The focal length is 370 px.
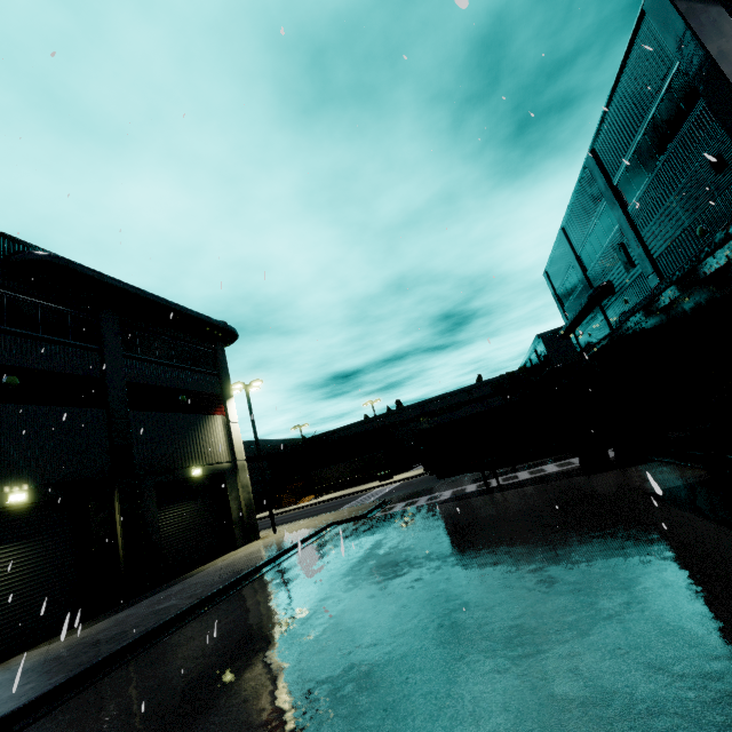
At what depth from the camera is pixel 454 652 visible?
5.05m

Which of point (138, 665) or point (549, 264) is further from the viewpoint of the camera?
point (549, 264)

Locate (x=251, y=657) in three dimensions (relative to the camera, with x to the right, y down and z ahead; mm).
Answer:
(-2133, 5403, 6793)

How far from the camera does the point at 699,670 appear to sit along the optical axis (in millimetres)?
3564

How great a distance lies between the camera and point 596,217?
2189cm

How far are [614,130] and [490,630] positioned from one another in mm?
21587

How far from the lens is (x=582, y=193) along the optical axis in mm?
22500

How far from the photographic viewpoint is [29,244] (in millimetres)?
15336

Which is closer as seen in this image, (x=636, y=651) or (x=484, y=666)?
(x=636, y=651)

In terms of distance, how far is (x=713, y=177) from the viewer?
42.2 ft

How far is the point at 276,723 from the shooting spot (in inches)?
183

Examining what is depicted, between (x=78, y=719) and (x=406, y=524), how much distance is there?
11065 mm

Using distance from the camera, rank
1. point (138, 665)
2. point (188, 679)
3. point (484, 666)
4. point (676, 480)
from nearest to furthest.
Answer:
1. point (484, 666)
2. point (188, 679)
3. point (138, 665)
4. point (676, 480)

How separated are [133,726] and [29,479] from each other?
11069mm

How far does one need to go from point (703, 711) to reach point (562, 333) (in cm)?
3350

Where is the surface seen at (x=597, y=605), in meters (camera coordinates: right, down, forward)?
(3.28, 3.40, 5.19)

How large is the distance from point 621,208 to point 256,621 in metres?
23.3

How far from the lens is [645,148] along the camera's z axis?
1586cm

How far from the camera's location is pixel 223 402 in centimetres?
2400

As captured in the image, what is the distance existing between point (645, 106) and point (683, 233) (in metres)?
5.35

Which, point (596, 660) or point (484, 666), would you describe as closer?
point (596, 660)

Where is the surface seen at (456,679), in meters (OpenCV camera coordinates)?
(1.11, 3.83, 4.47)

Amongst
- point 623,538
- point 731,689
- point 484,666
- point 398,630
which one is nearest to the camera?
point 731,689
